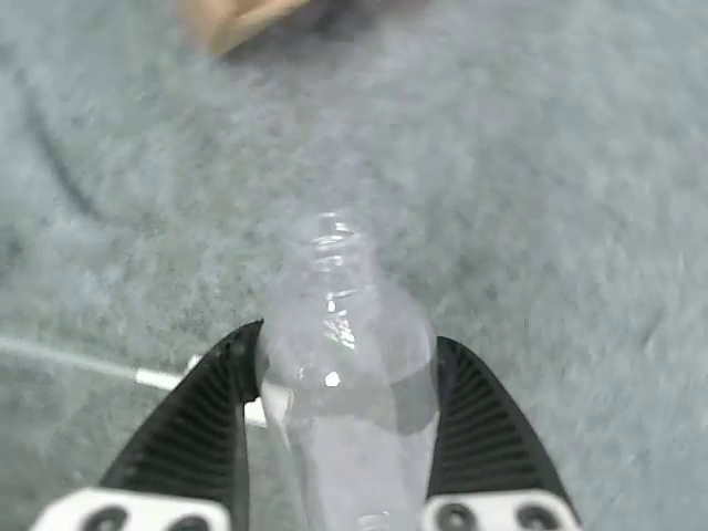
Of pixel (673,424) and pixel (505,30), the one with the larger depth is pixel (673,424).
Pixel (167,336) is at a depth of 198 millimeters.
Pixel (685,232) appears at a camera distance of 281 millimeters.
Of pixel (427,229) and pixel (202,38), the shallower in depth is pixel (202,38).
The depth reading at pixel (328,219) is 212 millimeters.
